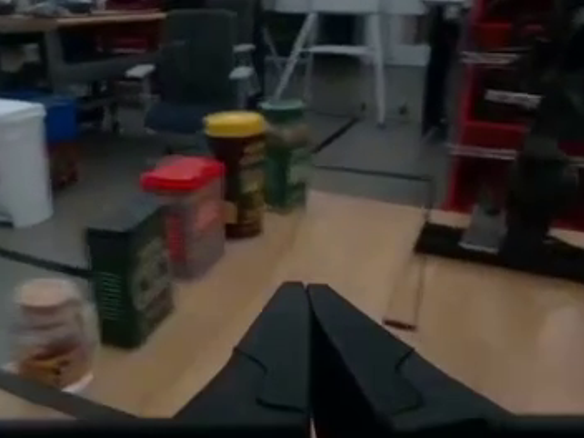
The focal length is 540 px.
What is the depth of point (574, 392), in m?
0.51
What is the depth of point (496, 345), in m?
0.58
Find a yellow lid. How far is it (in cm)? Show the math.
Location: (234, 123)
Edges: (206, 124), (266, 124)
Size in the image = 266 - 206 = 60 px
True size ≈ 5.0 cm
Depth = focal length · true size / size in the image = 540 · 5.0 / 60 = 45.0 cm
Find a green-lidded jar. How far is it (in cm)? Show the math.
Location: (289, 130)
Edges: (284, 100), (290, 209)
Size in the image = √((290 - 284)² + (209 - 100)²) = 109 px
True size ≈ 10.8 cm
Depth = focal length · true size / size in the image = 540 · 10.8 / 109 = 53.5 cm
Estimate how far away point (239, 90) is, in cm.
325.8
